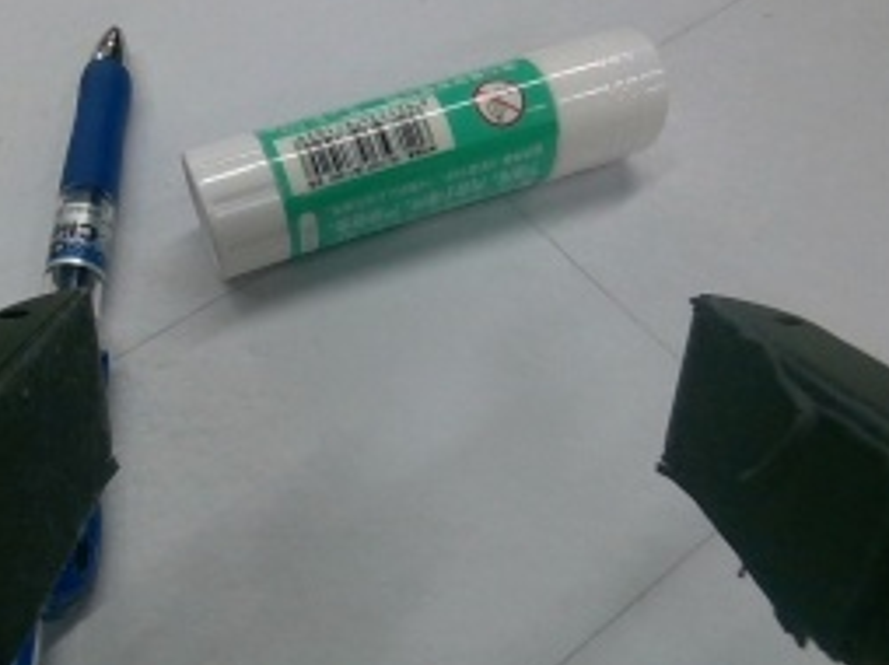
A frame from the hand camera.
Query: If you read the photo like a line of Hebrew text, does the blue pen at (96, 148) come after or before the middle?
Result: after
Query: Sweeping across the picture rightward, which of the blue pen at (96, 148) or the glue stick at (351, 173) gets touched first?
Result: the blue pen
